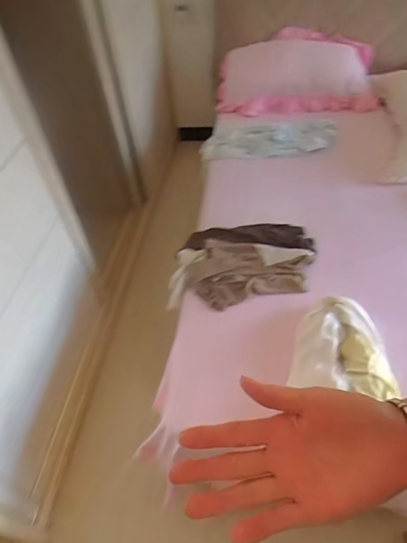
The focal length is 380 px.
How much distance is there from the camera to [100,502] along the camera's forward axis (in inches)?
47.20

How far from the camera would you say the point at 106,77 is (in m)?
1.462

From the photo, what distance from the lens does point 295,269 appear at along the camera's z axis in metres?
1.132

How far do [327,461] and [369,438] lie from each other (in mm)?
35

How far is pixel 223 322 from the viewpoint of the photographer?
3.656 feet

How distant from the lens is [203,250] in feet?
3.849

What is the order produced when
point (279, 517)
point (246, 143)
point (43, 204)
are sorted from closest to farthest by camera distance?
point (279, 517), point (43, 204), point (246, 143)

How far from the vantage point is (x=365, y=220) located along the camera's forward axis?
1.547m

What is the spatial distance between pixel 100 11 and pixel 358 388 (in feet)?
4.786

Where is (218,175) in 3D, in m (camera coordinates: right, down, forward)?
(0.068, -0.437, 1.740)

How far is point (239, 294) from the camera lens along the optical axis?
109.9 centimetres

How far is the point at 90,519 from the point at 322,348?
2.914 ft

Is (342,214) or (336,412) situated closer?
(336,412)

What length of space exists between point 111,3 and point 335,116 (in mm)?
1016

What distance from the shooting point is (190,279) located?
113.2 cm

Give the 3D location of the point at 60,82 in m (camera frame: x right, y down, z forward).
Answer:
(-0.601, -0.790, 1.607)

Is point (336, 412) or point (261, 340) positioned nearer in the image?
point (336, 412)

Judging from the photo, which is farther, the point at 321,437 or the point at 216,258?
the point at 216,258

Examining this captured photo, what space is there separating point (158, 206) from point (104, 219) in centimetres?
29.8

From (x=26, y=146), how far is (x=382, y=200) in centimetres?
122.8

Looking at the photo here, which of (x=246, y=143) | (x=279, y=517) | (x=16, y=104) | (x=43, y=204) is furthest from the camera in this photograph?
(x=246, y=143)

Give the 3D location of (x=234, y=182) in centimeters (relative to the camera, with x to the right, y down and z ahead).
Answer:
(14.2, -40.5, 175.4)

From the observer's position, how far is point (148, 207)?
197.6 cm
